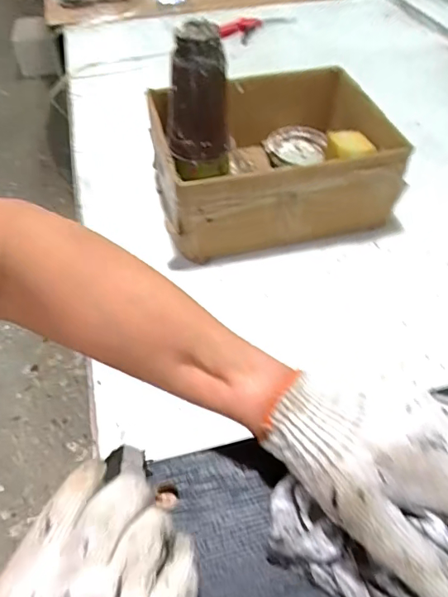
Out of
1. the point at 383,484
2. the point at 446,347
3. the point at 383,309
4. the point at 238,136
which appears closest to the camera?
the point at 383,484

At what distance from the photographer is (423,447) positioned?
0.240 meters

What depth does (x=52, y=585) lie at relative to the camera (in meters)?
0.196

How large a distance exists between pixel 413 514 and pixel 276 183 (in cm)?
41.2

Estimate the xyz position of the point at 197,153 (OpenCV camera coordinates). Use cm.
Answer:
(-3.5, -19.3, 62.7)

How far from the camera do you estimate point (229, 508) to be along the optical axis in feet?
0.905

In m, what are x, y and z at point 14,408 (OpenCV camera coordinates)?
(-0.635, 0.334, 1.424)

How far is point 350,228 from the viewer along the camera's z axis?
2.186 feet

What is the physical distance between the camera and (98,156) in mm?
1170

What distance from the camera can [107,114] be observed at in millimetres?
1098

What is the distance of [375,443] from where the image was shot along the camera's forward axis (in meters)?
0.244

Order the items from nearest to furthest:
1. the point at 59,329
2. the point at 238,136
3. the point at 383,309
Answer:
the point at 59,329, the point at 383,309, the point at 238,136

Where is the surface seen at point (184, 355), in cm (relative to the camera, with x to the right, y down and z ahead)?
(-2.3, 3.4, 28.0)

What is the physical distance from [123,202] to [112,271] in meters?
1.058

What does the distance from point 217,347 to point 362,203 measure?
417mm

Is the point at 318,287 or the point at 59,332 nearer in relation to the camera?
the point at 59,332

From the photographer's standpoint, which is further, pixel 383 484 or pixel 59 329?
pixel 59 329

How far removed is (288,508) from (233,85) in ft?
2.059

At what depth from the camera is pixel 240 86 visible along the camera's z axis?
71.8 centimetres

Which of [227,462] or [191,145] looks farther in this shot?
[191,145]

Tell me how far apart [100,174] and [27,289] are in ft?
3.336

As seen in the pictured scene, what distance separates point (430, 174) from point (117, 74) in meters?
0.680

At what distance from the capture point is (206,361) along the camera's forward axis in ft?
0.929
